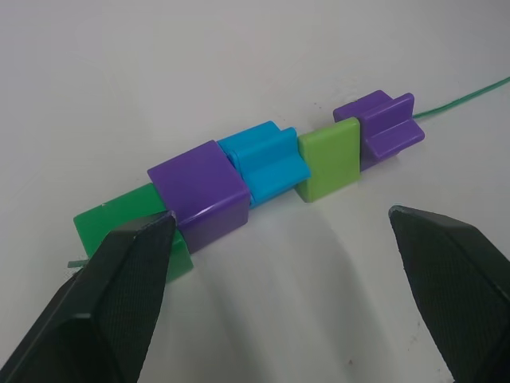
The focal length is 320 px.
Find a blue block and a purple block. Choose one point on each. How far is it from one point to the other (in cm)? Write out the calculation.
Blue block: pixel (263, 152), depth ≈ 13.8 cm
Purple block: pixel (199, 185), depth ≈ 12.6 cm
Gap across the image ≈ 3.0 cm
Depth gap = 13.8 − 12.6 = 1.2 cm
Total distance = √(gap across the image² + depth gap²) = √(3.0² + 1.2²) = 3.2 cm
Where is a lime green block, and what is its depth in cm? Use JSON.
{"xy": [328, 149], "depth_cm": 14.8}
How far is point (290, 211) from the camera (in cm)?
15.8
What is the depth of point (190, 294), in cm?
13.3
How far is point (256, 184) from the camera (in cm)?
13.8
